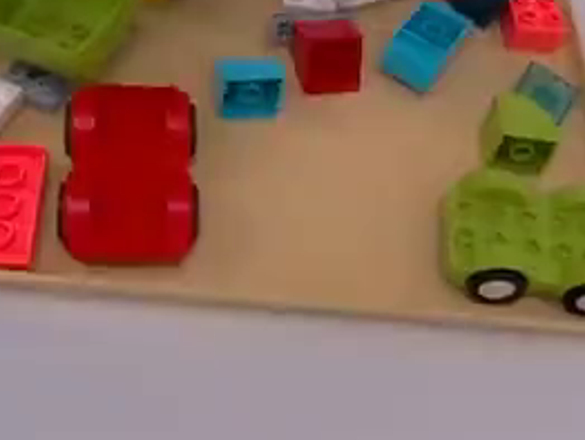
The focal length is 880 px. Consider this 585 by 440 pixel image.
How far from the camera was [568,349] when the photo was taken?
419 mm

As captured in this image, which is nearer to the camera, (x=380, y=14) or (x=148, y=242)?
(x=148, y=242)

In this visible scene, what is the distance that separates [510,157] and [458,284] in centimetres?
8.6

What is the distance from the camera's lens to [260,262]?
417mm

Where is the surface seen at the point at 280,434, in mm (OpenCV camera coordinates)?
(-5, 88, 376)

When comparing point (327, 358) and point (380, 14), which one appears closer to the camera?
point (327, 358)

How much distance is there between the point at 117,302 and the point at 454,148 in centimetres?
19.7

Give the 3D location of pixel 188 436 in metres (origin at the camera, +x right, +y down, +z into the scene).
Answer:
(-0.042, 0.087, 0.370)

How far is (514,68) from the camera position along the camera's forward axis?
0.516 m

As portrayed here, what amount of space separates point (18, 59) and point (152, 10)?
0.089 meters

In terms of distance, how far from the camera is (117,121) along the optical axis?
16.44 inches

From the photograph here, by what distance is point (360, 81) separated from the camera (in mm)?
481

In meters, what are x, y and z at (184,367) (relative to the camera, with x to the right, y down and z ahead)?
(-0.046, 0.062, 0.385)

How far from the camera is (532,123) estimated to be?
0.449 metres

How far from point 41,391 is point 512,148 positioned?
0.255m

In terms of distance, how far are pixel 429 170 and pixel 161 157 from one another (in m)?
0.143

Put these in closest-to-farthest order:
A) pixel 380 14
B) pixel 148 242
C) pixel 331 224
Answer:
pixel 148 242, pixel 331 224, pixel 380 14

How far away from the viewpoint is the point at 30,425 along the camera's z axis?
363mm

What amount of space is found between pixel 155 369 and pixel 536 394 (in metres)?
0.170

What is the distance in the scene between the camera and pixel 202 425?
1.222 ft

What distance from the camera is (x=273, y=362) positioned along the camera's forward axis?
393mm

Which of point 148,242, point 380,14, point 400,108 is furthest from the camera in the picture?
point 380,14

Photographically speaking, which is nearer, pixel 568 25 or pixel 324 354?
pixel 324 354
